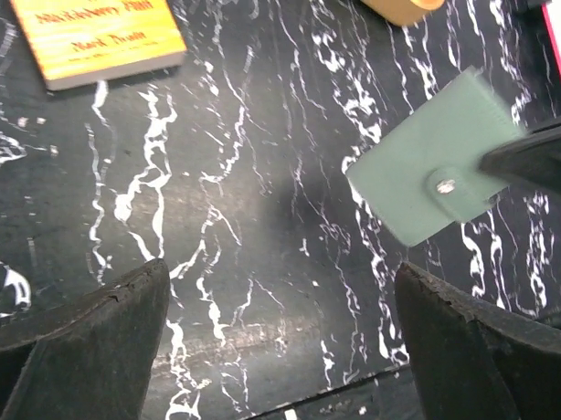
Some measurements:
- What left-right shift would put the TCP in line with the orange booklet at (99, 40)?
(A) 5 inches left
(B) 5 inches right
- (A) 5 inches left
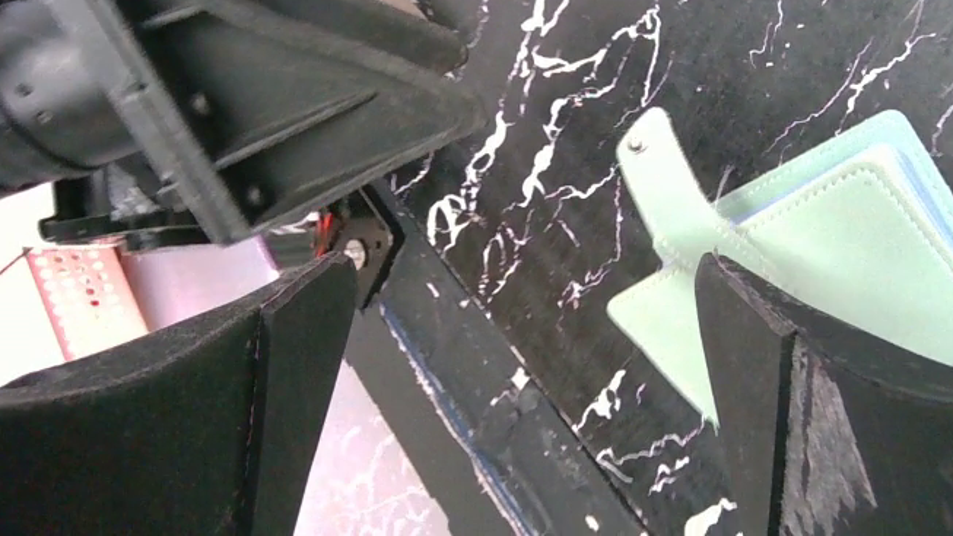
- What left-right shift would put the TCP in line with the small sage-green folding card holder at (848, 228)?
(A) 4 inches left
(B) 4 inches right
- (B) 4 inches right
